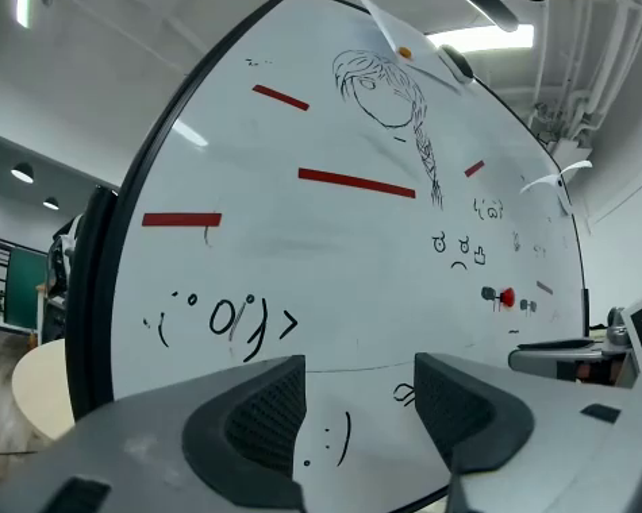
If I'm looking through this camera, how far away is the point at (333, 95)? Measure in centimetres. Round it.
21 cm, roughly.

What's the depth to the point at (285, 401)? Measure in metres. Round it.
I'd say 0.08 m.

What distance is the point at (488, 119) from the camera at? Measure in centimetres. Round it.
The camera is 32 cm from the point at (488, 119).

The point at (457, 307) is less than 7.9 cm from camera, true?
no

